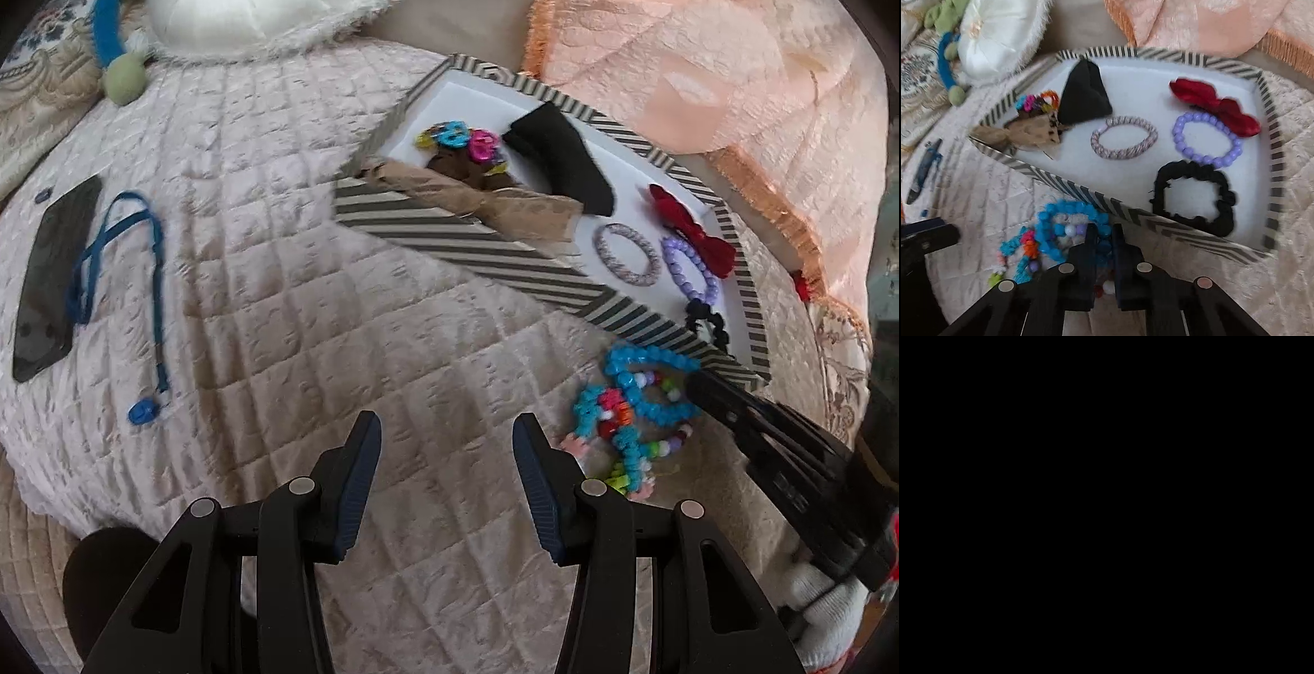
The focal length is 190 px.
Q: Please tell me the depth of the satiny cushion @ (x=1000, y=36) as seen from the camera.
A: 32.7 centimetres.
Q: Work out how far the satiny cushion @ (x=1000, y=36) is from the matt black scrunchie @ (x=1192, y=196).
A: 49.6 centimetres.
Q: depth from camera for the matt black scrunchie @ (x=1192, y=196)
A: 13.6 centimetres.
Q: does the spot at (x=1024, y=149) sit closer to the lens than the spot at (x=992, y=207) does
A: No.
